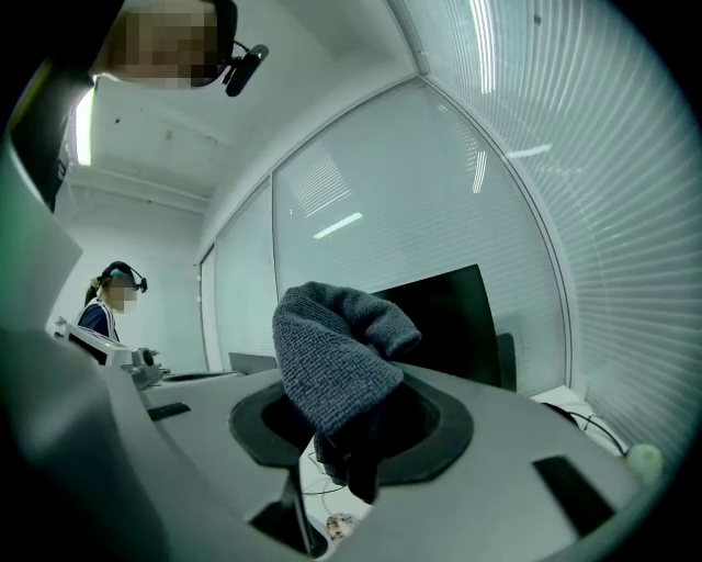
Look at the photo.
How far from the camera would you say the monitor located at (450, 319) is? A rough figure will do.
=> 36 cm
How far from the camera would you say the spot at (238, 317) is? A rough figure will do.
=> 125 cm
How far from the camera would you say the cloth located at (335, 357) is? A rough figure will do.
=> 5 cm
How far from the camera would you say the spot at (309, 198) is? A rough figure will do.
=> 92 cm
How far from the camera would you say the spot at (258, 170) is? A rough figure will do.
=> 133 cm
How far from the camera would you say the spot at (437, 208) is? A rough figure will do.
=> 57 cm
